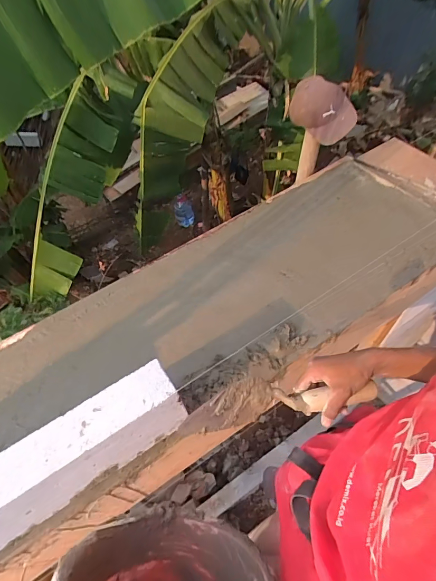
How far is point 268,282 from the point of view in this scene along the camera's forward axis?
45.93 inches

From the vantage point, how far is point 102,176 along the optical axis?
6.264 ft

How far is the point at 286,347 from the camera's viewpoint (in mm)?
1005

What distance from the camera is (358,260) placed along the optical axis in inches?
50.56

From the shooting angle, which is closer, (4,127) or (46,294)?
(4,127)

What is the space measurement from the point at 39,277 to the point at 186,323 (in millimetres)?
1231

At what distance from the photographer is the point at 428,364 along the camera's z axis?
0.51 meters

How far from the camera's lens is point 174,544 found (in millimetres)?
577

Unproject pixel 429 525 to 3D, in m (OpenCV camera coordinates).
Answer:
(0.134, 0.149, 0.222)

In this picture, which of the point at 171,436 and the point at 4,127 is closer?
the point at 171,436

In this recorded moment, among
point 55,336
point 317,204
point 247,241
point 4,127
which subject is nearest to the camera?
point 4,127

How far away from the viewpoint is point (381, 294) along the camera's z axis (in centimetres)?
111.8

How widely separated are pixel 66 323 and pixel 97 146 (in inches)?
46.25

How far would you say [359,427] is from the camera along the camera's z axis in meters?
0.47

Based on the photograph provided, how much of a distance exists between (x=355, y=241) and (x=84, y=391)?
1.09 metres

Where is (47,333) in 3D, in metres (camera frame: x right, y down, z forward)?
(-0.547, 0.138, 1.130)

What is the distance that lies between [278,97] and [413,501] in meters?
2.85

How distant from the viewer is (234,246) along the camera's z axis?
1.25m

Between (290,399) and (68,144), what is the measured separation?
1.80 meters

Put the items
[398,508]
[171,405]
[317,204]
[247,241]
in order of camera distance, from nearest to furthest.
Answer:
[398,508] → [171,405] → [247,241] → [317,204]

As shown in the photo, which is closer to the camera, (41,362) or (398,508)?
(398,508)

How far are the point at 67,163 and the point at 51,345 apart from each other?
1161 mm

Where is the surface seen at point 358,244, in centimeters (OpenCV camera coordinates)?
(53.5, -17.6, 133.7)
